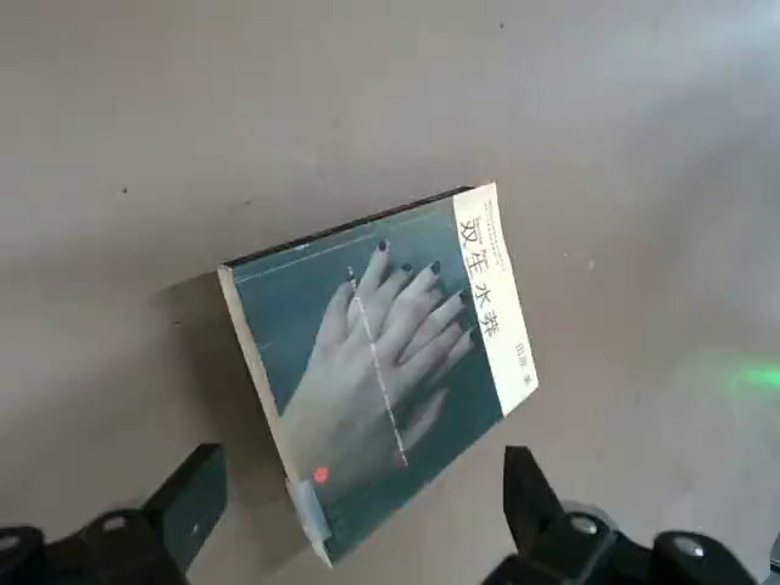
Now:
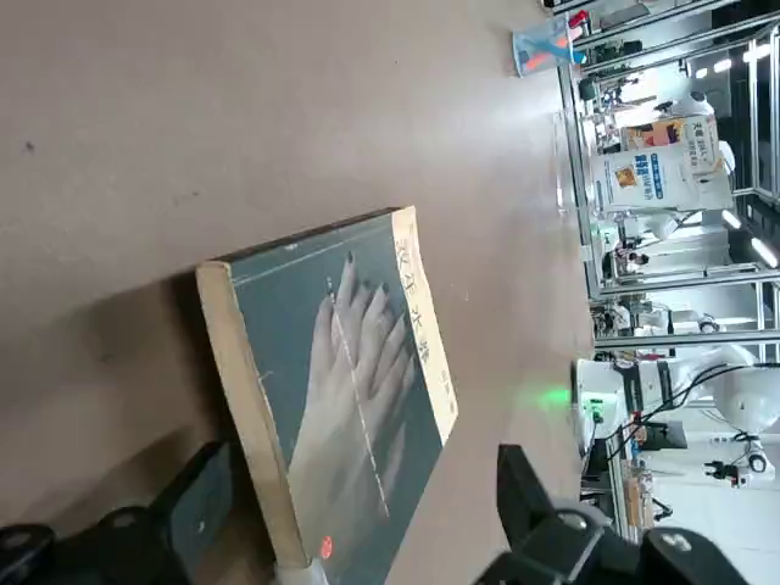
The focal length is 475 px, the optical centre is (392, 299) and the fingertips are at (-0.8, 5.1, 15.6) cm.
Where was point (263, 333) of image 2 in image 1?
[264, 315]
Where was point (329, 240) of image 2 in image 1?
[357, 234]
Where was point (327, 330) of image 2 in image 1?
[343, 310]
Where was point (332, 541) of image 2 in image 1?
[328, 471]
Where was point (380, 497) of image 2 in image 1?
[397, 448]
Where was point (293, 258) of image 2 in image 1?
[302, 256]
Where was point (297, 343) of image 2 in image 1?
[306, 320]
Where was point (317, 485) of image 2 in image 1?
[313, 431]
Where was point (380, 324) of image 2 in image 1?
[422, 302]
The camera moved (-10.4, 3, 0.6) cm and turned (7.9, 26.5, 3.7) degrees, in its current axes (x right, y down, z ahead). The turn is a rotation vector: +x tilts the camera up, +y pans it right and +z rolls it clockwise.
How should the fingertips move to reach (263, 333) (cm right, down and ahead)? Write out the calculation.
Match in image 1: (264, 315)
Lens distortion: small
Without the rotation = (264, 315) rotated by (-7.9, -26.5, -3.7) degrees = (-31, 417)
Parallax in x = -31 - 263 = -294 px
Pixels from centre = -31 - 392 = -423 px
Depth = (focal length · move right - pixels from centre · move ahead) / parallax = (475 · (-10.4) - (-423) · 0.6) / (-294) = (-4940 - (-253.8)) / (-294) = -4686.2 / (-294) = 15.9 cm
Right of the camera = (x - centre x) · depth / focal length = (263 - 392) · 15.9 / 475 = -4.3 cm
Down from the camera = (y - centre y) · depth / focal length = (333 - 299) · 15.9 / 475 = 1.1 cm
Offset = (right, down, depth) - fingertips = (-4.3, 1.1, 15.9) - (-0.8, 5.1, 15.6) = (-3.5, -4.0, 0.3) cm
Would closing now pinch that exact spot? no
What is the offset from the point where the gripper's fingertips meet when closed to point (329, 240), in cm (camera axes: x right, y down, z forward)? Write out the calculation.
Match in image 1: (357, 234)
Lens distortion: small
Without the rotation = (357, 234) rotated by (-7.9, -26.5, -3.7) degrees = (108, 307)
Parallax in x = 108 - 329 = -221 px
Pixels from centre = 108 - 392 = -284 px
Depth = (focal length · move right - pixels from centre · move ahead) / parallax = (475 · (-10.4) - (-284) · 0.6) / (-221) = (-4940 - (-170.4)) / (-221) = -4769.6 / (-221) = 21.6 cm
Right of the camera = (x - centre x) · depth / focal length = (329 - 392) · 21.6 / 475 = -2.9 cm
Down from the camera = (y - centre y) · depth / focal length = (240 - 299) · 21.6 / 475 = -2.7 cm
Offset = (right, down, depth) - fingertips = (-2.9, -2.7, 21.6) - (-0.8, 5.1, 15.6) = (-2.1, -7.8, 6.0) cm
Would closing now pinch that exact spot? no
